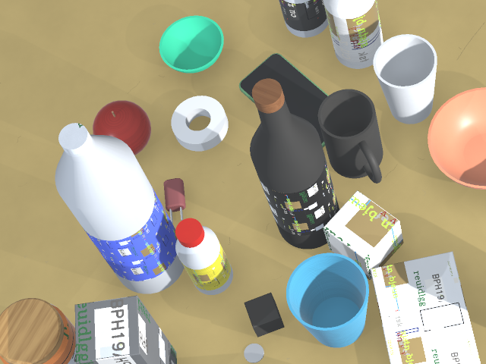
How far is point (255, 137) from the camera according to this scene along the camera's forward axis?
1360 millimetres

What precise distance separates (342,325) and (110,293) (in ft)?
1.03

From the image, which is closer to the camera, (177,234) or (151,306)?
(177,234)

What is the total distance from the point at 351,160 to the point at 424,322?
21.2 cm

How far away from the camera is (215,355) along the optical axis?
1.49 metres

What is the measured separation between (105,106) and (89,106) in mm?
80

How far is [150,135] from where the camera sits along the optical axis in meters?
1.63

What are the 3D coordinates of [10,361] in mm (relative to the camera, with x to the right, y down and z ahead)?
(-245, 189, 1367)

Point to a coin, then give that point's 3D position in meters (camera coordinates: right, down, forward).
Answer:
(254, 353), at (0.013, 0.195, 1.476)

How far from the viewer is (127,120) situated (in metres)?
1.57

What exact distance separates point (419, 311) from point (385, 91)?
0.26 m

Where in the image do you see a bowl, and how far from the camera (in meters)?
(191, 44), 1.680 meters

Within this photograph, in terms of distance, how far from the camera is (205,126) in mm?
1625

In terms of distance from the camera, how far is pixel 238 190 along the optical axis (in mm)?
1576

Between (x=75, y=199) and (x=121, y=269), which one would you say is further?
(x=121, y=269)

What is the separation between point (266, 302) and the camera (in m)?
1.47

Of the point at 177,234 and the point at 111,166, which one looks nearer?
the point at 111,166

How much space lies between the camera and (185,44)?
168.2cm

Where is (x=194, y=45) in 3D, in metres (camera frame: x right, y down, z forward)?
(-0.063, -0.177, 1.679)
